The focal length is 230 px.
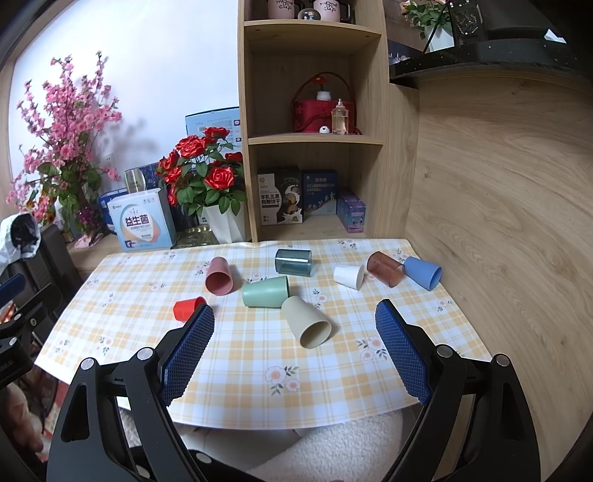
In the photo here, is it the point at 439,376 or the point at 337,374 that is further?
the point at 337,374

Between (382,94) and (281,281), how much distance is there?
0.627 metres

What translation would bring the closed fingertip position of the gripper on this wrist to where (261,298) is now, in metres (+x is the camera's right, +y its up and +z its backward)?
(-0.071, -0.081, -0.374)

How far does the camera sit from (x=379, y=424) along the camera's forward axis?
10.69 inches

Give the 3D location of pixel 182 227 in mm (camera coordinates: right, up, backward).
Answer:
(-497, 87, -947)

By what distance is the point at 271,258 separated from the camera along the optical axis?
2.337 ft

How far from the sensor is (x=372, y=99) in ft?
2.051

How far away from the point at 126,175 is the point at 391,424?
3.908 ft

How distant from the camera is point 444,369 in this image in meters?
0.061

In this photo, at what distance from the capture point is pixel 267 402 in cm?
32.7

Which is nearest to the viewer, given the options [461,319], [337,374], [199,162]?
[337,374]

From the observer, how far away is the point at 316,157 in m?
0.970

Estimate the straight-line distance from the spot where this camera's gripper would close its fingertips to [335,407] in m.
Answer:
0.308

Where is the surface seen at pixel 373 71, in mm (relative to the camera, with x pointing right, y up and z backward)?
(268, 578, -556)

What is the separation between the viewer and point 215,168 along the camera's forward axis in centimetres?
59.4

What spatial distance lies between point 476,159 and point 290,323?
56.9cm

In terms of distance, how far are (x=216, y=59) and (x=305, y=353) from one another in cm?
112.7

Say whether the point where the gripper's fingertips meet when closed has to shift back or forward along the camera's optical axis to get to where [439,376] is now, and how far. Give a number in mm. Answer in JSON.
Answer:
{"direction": "back", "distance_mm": 67}

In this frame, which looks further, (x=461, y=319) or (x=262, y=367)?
(x=461, y=319)

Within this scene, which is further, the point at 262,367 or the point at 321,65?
the point at 321,65

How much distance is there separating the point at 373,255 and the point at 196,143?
0.581 metres

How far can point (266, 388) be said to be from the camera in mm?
353

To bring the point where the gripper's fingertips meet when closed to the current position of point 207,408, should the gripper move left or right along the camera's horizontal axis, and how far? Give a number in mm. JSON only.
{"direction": "left", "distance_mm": 150}

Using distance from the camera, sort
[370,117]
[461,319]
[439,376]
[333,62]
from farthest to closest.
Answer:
[333,62] > [370,117] > [461,319] > [439,376]

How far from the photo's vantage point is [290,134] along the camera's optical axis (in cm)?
65.0

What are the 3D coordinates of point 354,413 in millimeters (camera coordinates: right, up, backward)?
(103, -280, -299)

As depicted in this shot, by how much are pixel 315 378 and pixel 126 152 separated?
1.260 metres
